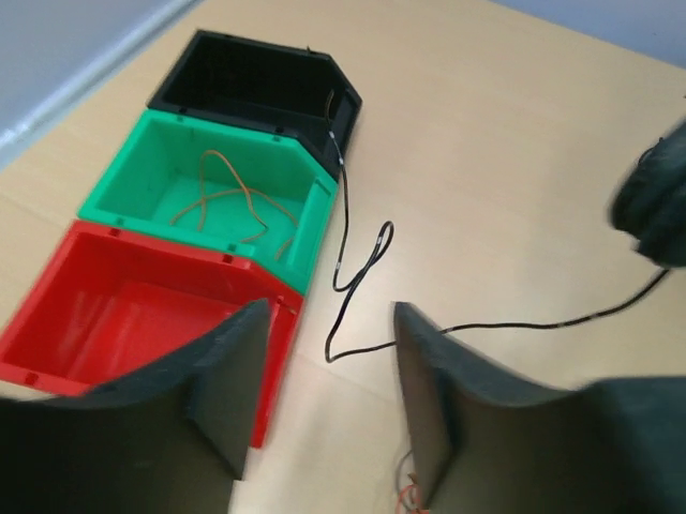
- Which is further into the scene, the spot at pixel x=79, y=69 or the spot at pixel x=609, y=39?
- the spot at pixel x=609, y=39
- What is the distance between the camera and the spot at pixel x=419, y=364?
- ~93 millimetres
- What's the depth to the spot at pixel x=668, y=147?
- ~57 millimetres
- The spot at pixel x=402, y=239 — depth?
- ~413 millimetres
- The spot at pixel x=363, y=207 or the spot at pixel x=252, y=125, farther from camera?
- the spot at pixel x=363, y=207
- What's the straight distance from the spot at pixel x=252, y=125 over to the spot at pixel x=79, y=69?
- ~286 millimetres
